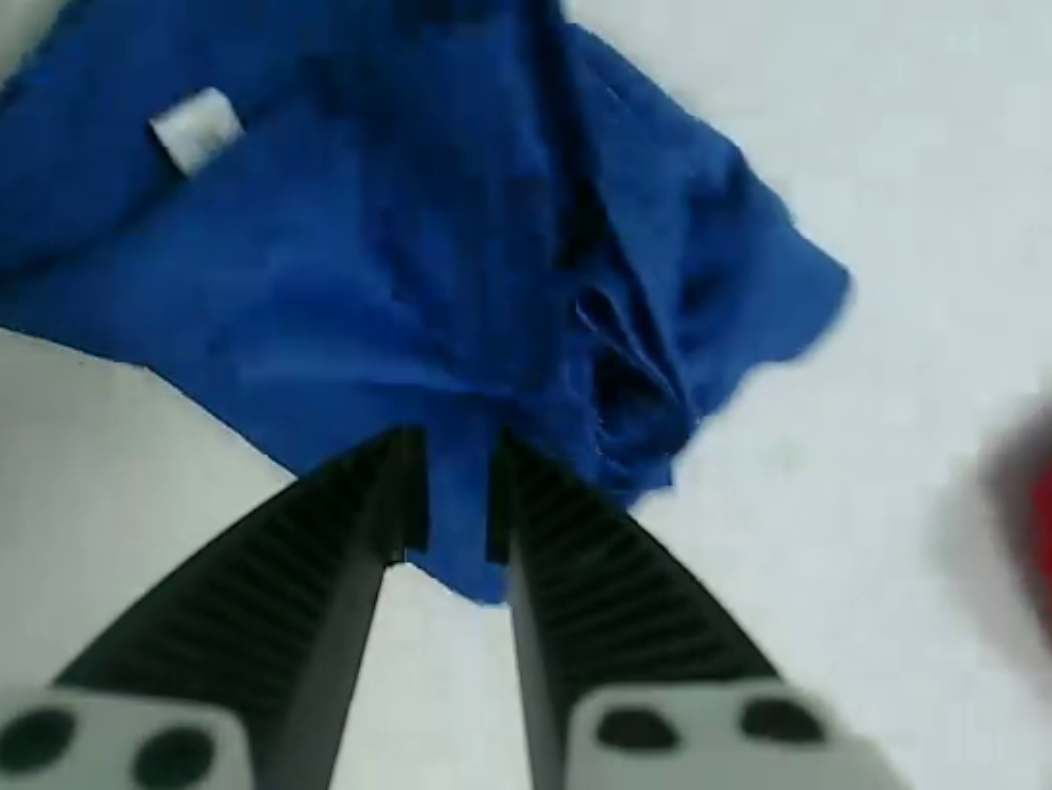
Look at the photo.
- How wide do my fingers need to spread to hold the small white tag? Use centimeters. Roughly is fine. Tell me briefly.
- Around 2 centimetres, I'd say.
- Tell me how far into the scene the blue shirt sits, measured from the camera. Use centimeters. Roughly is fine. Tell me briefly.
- Its depth is about 20 centimetres.
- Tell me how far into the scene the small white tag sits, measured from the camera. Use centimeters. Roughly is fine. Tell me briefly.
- That's 20 centimetres.
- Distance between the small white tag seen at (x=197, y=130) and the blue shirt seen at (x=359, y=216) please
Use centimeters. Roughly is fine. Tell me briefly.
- Best guess: 4 centimetres.
